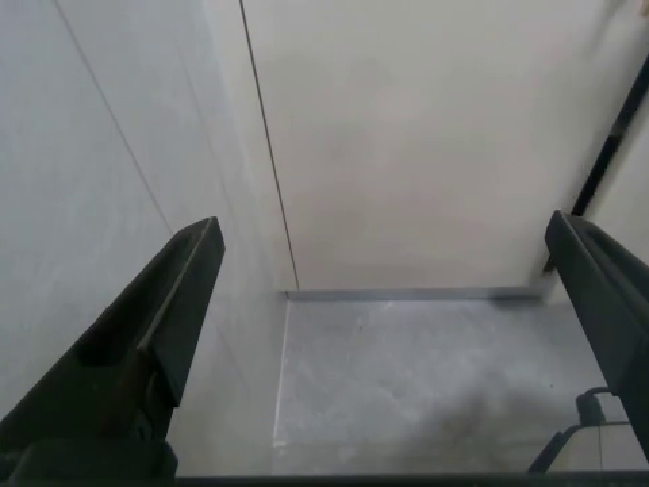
Which of these two is further from the camera: the surface at <39, 221>, the surface at <542, 361>? the surface at <542, 361>
between the surface at <276, 361> and the surface at <532, 58> which is further from camera the surface at <276, 361>
Is it the case that the surface at <33, 157> is closer to the camera than the surface at <436, 108>? Write 1 for yes and 0 for no. 1
